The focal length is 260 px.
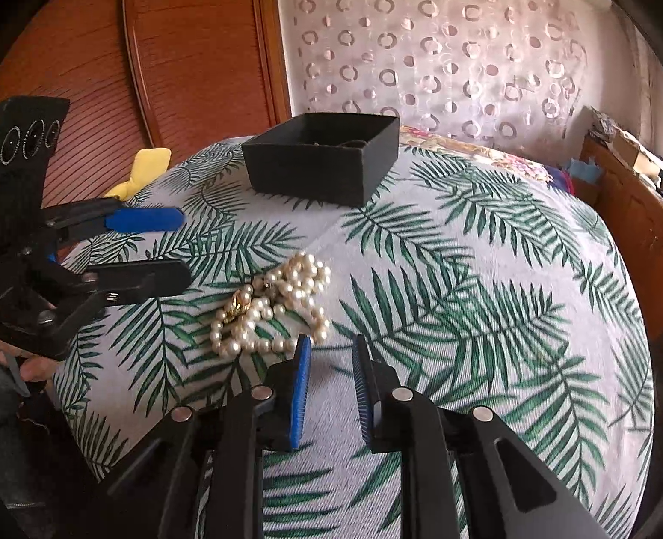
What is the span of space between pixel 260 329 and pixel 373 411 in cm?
9.4

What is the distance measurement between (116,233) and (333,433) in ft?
1.138

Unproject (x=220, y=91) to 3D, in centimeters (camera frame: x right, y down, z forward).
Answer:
(-48.2, -78.5, 88.8)

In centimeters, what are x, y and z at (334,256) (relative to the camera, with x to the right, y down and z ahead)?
(0.2, -0.9, 18.7)

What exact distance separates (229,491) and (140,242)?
0.923 feet

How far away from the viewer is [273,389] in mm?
78

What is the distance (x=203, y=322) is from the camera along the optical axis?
0.508 ft

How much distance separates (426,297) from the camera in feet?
0.508

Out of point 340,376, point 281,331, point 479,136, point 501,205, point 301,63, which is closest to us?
point 340,376

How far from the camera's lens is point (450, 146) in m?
1.090

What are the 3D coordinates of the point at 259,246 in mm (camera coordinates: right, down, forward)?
(-57, -18, 203)

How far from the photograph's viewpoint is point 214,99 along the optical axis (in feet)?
2.873

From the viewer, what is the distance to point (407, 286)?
0.162 meters

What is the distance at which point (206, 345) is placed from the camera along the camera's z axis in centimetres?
14.3

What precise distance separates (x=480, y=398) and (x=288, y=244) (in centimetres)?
16.7

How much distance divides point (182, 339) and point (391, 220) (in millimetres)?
181

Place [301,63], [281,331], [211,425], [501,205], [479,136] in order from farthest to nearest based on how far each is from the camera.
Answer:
[301,63], [479,136], [501,205], [281,331], [211,425]

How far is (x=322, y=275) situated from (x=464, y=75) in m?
2.043

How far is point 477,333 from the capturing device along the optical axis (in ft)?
0.434

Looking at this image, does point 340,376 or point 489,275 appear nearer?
point 340,376

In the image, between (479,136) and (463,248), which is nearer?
(463,248)

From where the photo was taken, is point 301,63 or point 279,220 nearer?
point 279,220

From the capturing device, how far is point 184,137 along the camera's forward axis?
0.823 m
